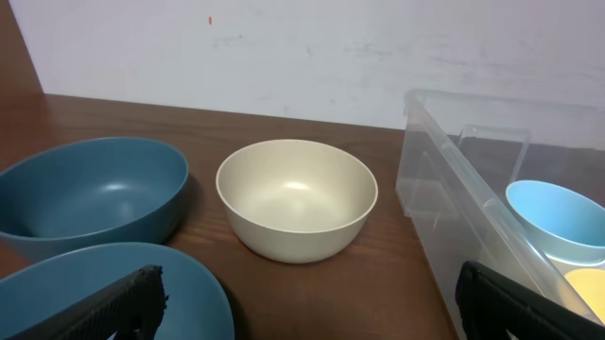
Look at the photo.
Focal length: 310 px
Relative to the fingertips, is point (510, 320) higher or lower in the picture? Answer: Lower.
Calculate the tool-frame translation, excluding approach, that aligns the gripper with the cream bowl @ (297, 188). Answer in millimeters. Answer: 10 millimeters to the left, 124 millimeters down.
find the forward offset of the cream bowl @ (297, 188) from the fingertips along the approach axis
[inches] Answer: 10.9 inches.
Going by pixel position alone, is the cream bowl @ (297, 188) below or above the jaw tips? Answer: Above.
